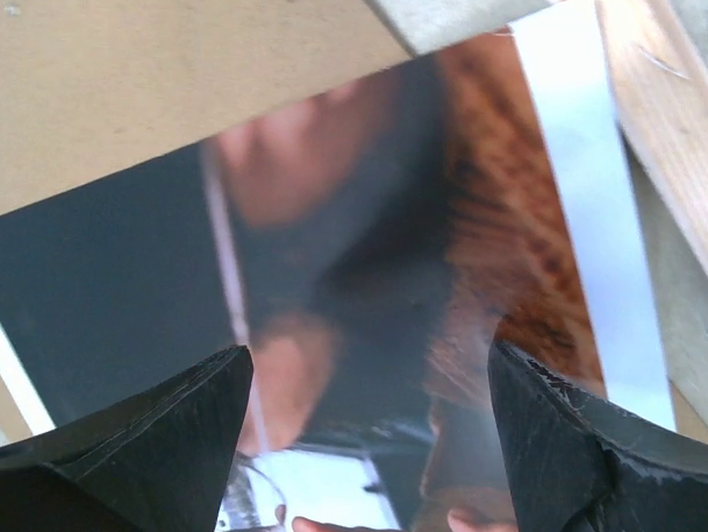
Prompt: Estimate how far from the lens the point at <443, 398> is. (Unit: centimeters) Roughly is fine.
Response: 16 centimetres

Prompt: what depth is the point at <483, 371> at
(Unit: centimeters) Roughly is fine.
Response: 15 centimetres

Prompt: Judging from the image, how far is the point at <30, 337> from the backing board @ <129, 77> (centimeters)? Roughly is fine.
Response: 14 centimetres

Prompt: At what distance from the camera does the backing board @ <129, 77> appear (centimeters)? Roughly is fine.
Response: 18 centimetres

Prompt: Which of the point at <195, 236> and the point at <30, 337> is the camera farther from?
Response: the point at <30, 337>

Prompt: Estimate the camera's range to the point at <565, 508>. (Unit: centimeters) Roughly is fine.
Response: 8 centimetres

